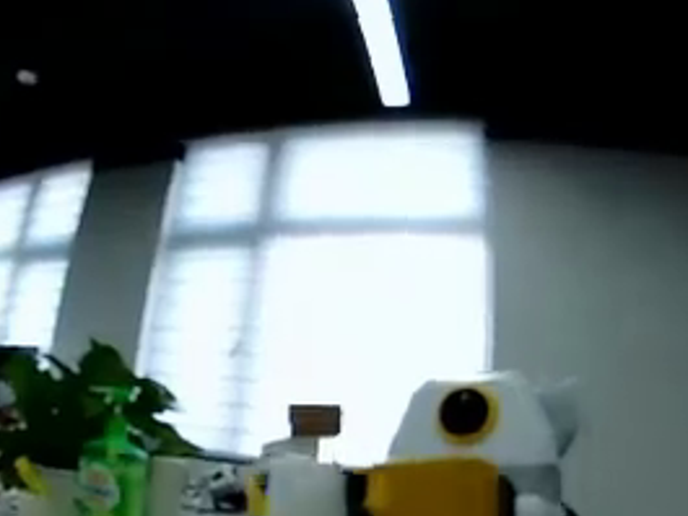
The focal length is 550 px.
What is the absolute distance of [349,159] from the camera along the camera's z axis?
112.95 inches

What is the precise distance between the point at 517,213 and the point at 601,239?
0.419m

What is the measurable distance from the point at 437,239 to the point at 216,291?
1.133 m

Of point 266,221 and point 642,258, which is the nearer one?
point 642,258

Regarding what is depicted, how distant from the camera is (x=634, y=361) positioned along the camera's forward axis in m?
2.133

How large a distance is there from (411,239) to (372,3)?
113.9cm

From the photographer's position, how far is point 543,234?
8.076 feet

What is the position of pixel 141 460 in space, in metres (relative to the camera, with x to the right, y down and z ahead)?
(-0.288, 0.278, 0.692)

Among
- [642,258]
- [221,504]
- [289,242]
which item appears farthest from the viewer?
[289,242]

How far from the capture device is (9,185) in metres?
3.495

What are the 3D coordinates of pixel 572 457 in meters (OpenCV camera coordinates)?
(0.984, 0.793, 2.041)

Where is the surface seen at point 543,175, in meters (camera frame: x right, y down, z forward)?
(0.988, -0.449, 2.582)

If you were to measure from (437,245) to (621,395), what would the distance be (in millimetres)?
1092

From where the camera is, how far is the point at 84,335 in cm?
280.9

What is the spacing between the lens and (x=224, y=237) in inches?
112.37

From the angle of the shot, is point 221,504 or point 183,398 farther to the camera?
point 183,398

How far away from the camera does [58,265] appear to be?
306.4cm

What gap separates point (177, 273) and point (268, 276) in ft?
1.747

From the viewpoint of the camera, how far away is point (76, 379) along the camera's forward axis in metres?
0.829

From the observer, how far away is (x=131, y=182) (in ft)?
10.378

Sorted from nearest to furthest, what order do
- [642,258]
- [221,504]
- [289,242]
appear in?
[221,504] → [642,258] → [289,242]

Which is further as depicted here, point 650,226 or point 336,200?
point 336,200

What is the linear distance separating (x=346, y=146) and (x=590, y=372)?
167.2 centimetres
